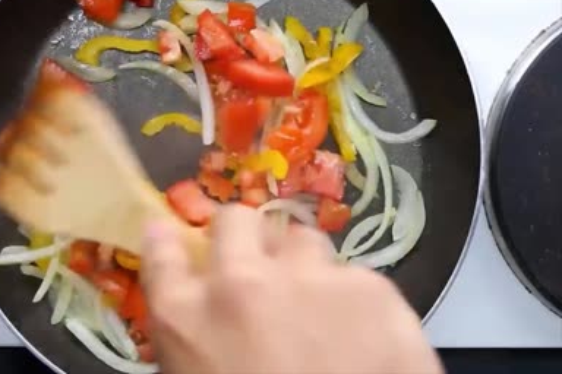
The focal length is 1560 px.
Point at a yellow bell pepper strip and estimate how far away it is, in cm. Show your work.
Location: (125, 46)
Edges: (81, 47), (188, 57)
Size in the image = √((188 - 81)² + (57 - 47)²) = 107 px
Physical size ≈ 5.4 cm
Depth = focal length · physical size / size in the image = 1560 · 5.4 / 107 = 78.7 cm
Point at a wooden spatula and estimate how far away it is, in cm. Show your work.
Location: (81, 177)
Edges: (13, 133), (204, 257)
Size in the image = √((204 - 13)² + (257 - 133)²) = 228 px
Physical size ≈ 10.7 cm
Depth = focal length · physical size / size in the image = 1560 · 10.7 / 228 = 73.2 cm
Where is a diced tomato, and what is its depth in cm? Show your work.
Location: (302, 127)
Edges: (286, 157), (321, 94)
Size in the image = √((321 - 286)² + (157 - 94)²) = 72 px
Physical size ≈ 3.6 cm
Depth = focal length · physical size / size in the image = 1560 · 3.6 / 72 = 78.0 cm
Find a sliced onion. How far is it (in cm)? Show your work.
Location: (363, 154)
Edges: (340, 81), (371, 202)
Size in the image = √((371 - 340)² + (202 - 81)²) = 125 px
Physical size ≈ 6.3 cm
Depth = focal length · physical size / size in the image = 1560 · 6.3 / 125 = 78.6 cm
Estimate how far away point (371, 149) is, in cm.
78.6
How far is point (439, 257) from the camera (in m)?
0.777
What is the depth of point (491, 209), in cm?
75.6
